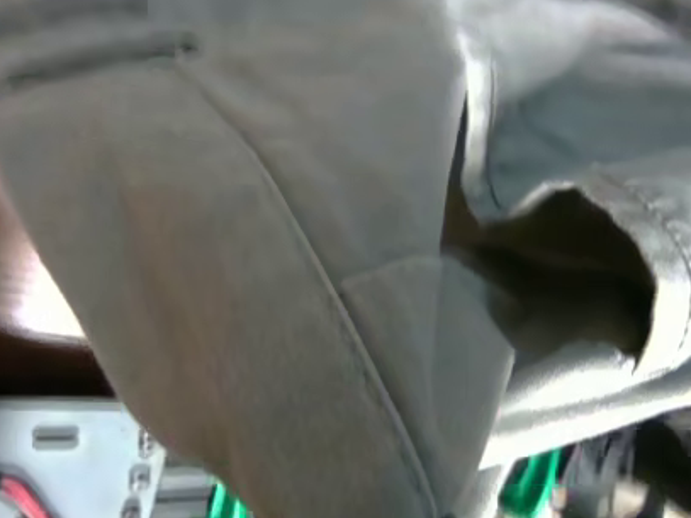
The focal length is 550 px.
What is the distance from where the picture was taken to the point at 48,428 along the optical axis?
21.2 cm

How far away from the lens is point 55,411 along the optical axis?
0.696 feet

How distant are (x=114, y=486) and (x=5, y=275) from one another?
0.551 feet

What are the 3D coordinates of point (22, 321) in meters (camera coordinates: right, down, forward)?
(-0.131, 0.026, 0.227)

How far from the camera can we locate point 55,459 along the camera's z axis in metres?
0.216

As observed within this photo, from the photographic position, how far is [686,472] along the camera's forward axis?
405 mm

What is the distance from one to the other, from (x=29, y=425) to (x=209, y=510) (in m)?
0.098

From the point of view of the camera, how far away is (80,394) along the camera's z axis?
0.802 feet

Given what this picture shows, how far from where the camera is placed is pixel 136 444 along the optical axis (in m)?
0.230

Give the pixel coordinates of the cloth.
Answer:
[331,274]

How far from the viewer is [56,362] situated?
238mm

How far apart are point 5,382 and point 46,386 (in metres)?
0.015

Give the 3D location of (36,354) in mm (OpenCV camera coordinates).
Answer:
(-129, 40, 233)

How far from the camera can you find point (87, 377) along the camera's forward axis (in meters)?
0.245
